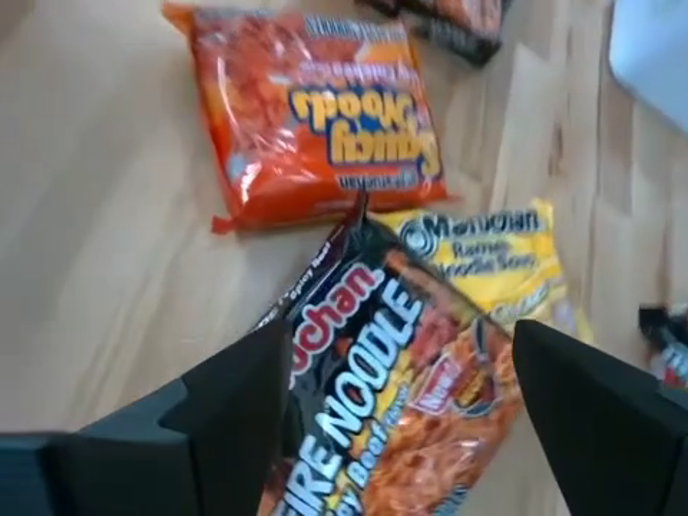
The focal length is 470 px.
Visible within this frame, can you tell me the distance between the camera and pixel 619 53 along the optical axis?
40.0 cm

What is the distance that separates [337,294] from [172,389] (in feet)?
0.403

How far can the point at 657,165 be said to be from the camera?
39.2 cm

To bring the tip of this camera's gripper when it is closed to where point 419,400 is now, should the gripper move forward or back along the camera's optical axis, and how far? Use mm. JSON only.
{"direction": "forward", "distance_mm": 80}

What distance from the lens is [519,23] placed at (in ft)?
1.207

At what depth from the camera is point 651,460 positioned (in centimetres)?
6.2

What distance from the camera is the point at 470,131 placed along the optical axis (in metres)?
0.313

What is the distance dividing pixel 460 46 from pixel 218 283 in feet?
0.744

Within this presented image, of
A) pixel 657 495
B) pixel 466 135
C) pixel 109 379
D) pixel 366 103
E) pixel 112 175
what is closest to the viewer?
pixel 657 495

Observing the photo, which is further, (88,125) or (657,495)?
(88,125)

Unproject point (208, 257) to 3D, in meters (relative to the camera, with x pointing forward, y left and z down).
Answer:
(0.221, 0.063, 0.000)

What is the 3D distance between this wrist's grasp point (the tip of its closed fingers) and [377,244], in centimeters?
9.6

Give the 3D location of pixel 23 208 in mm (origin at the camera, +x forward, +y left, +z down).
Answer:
(198, 132, -20)

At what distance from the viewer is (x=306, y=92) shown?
0.750 ft

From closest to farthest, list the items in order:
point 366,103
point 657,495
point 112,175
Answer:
point 657,495, point 112,175, point 366,103

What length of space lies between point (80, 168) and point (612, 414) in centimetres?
22.1

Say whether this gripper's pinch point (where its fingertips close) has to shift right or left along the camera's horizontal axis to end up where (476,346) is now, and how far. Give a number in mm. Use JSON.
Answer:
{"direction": "right", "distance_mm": 43}

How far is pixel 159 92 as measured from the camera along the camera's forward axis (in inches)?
9.25

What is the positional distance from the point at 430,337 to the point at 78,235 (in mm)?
156

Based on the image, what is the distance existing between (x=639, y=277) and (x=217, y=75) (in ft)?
1.066

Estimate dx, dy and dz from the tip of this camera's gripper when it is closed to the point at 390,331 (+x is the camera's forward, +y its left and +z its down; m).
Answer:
(0.084, -0.004, 0.011)

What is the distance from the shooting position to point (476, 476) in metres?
0.192

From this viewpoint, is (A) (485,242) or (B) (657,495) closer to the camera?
(B) (657,495)

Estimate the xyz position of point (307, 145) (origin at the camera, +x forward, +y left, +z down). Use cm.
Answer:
(22.2, 1.7, -5.3)

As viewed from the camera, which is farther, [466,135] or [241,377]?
[466,135]

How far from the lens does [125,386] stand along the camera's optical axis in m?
0.193

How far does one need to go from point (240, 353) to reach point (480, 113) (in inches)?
11.35
